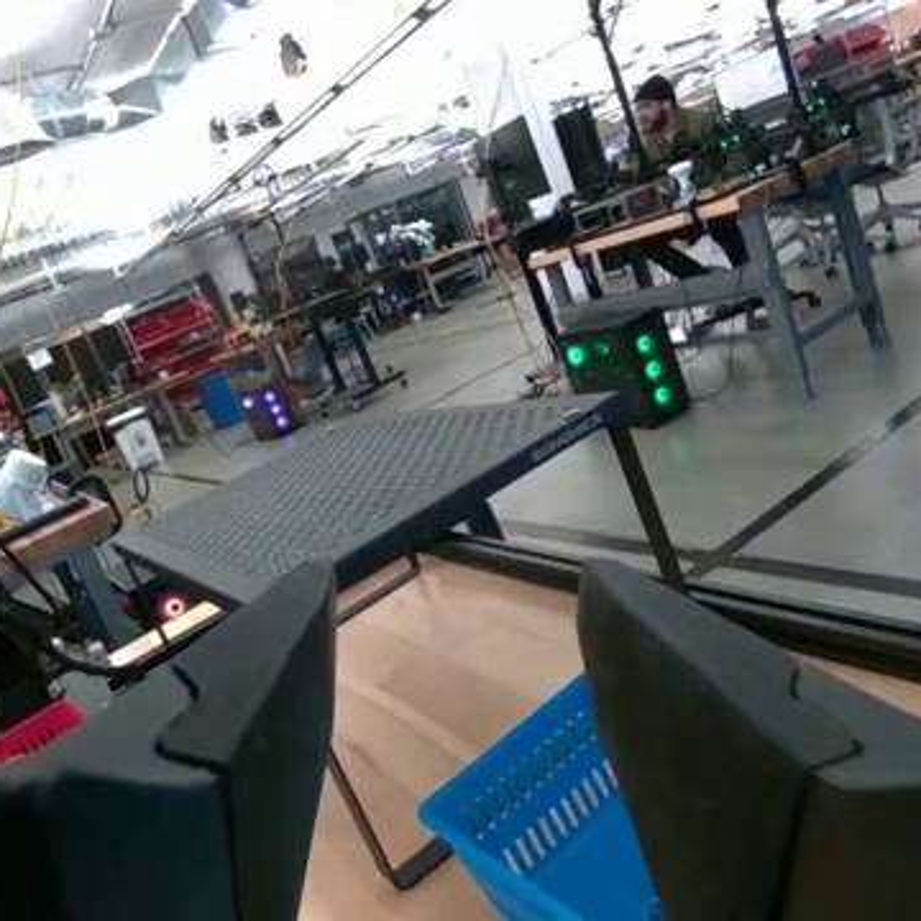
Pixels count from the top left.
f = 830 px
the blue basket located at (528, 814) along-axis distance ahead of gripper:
183 millimetres
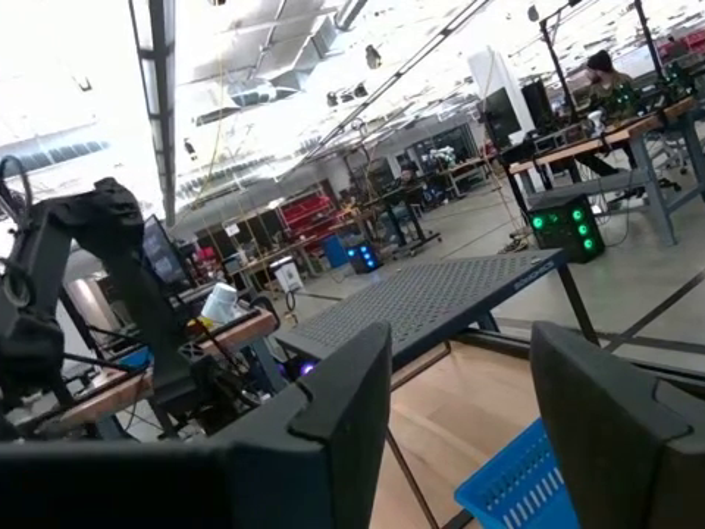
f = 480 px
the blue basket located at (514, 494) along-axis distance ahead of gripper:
173 millimetres
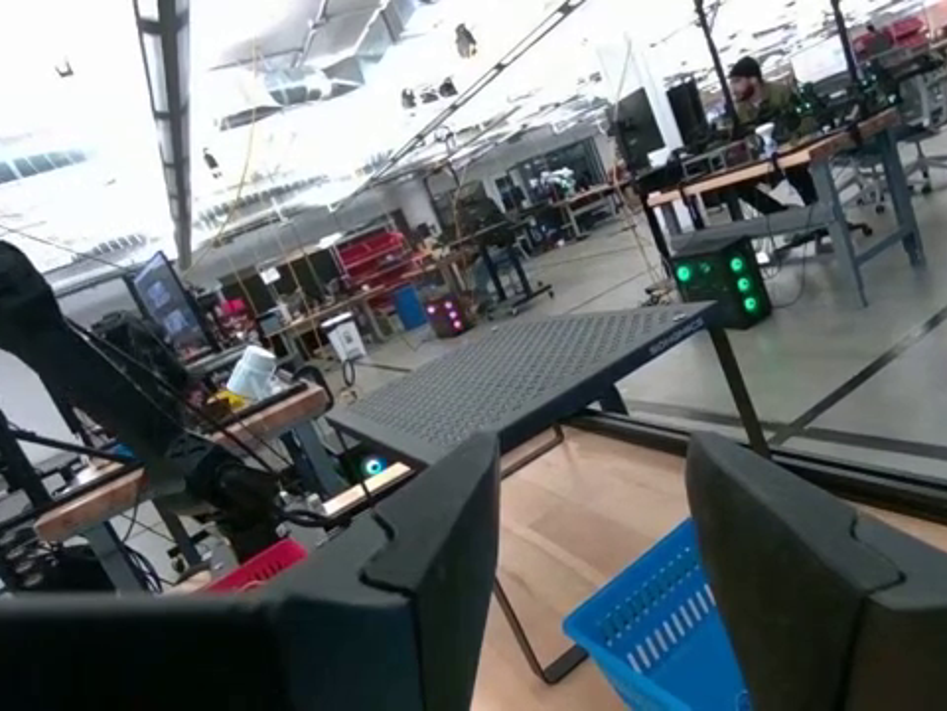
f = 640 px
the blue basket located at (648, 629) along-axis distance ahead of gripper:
183 millimetres
